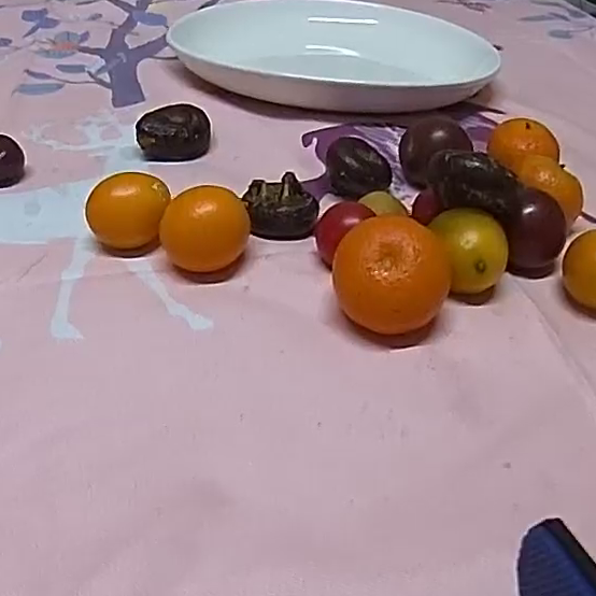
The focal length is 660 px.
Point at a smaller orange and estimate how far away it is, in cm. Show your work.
Position in the image: (208, 225)
Opposite edges: (165, 249), (246, 209)
Apparent size = √((246 - 165)² + (249 - 209)²) = 90 px
Actual size ≈ 3.8 cm
Depth = focal length · actual size / apparent size = 660 · 3.8 / 90 = 27.9 cm
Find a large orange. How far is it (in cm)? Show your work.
Position in the image: (393, 269)
Opposite edges: (392, 215), (392, 335)
Apparent size = 335 - 215 = 120 px
Actual size ≈ 4.5 cm
Depth = focal length · actual size / apparent size = 660 · 4.5 / 120 = 24.8 cm
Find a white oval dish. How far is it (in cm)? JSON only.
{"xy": [315, 55], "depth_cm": 51.2}
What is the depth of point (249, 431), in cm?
21.9
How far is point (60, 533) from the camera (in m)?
0.186
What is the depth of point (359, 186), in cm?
32.7
